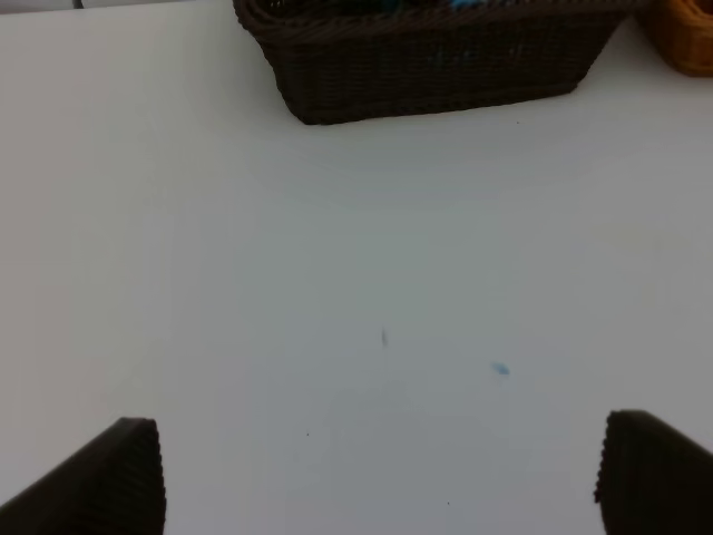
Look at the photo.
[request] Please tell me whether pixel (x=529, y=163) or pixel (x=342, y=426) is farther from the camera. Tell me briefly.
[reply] Pixel (x=529, y=163) is more distant.
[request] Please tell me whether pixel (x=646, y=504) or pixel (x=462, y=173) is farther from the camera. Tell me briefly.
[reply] Pixel (x=462, y=173) is more distant.
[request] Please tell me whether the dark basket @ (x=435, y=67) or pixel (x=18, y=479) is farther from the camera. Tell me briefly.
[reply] The dark basket @ (x=435, y=67) is more distant.
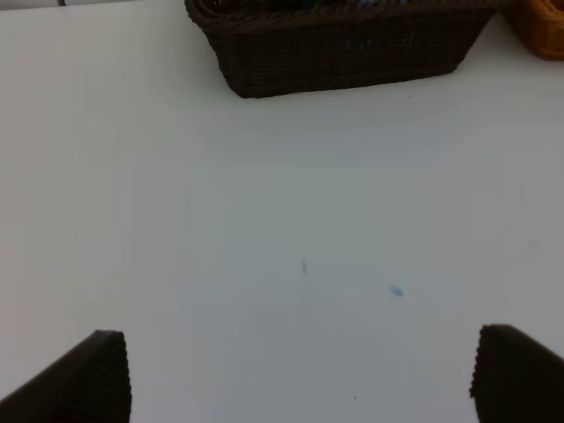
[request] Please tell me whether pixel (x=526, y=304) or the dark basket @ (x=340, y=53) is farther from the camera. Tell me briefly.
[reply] The dark basket @ (x=340, y=53) is more distant.
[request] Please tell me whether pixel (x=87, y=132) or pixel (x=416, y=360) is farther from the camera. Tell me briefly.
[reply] Pixel (x=87, y=132) is more distant.
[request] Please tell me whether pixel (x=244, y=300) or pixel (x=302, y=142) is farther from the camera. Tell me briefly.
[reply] Pixel (x=302, y=142) is more distant.
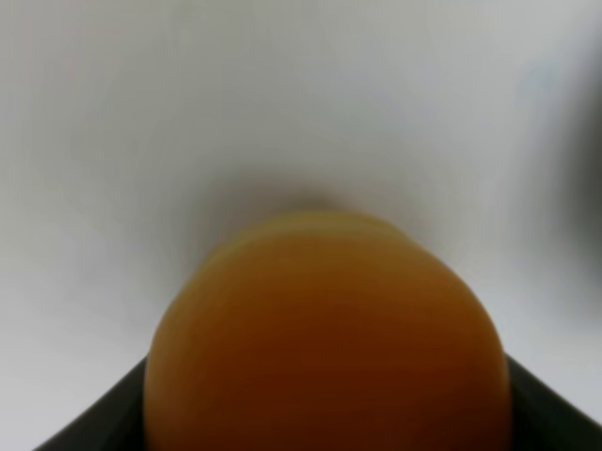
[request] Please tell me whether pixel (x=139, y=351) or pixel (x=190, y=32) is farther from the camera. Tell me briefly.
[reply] Pixel (x=139, y=351) is more distant.
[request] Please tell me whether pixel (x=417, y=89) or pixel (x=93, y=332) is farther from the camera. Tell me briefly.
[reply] Pixel (x=93, y=332) is more distant.
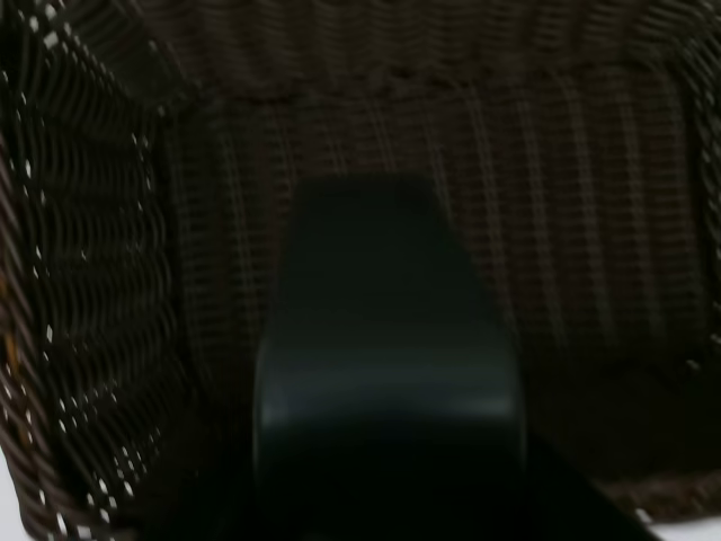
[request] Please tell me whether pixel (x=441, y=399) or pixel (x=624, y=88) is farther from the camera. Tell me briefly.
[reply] Pixel (x=624, y=88) is more distant.
